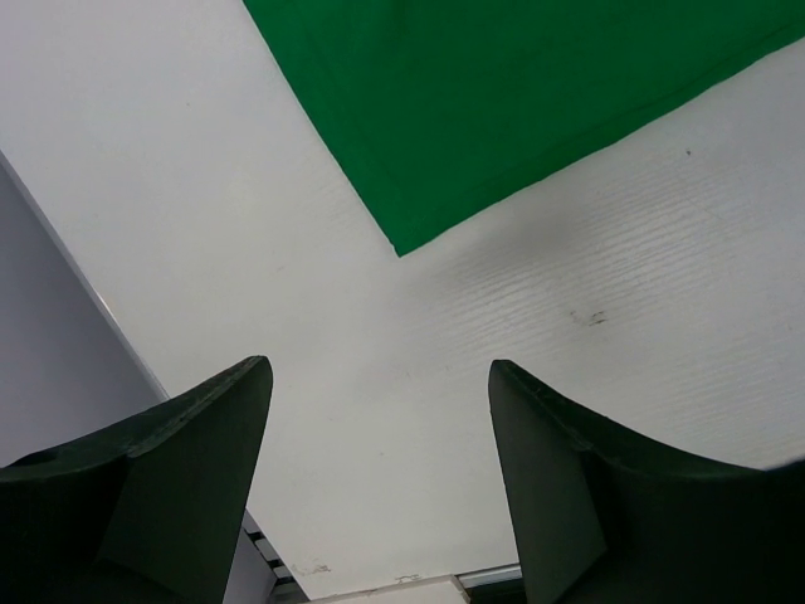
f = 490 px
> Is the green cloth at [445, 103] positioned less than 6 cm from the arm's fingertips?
No.
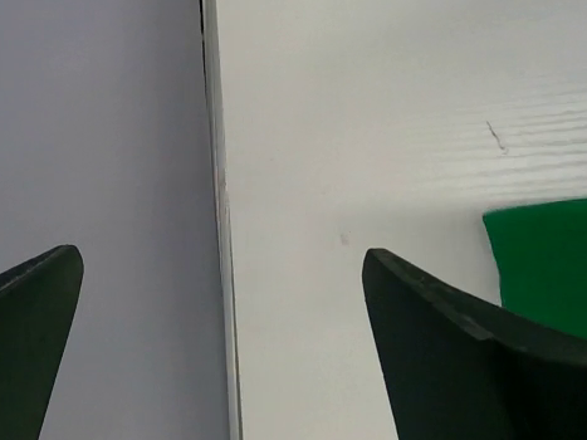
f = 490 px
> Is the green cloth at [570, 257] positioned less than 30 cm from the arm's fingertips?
Yes.
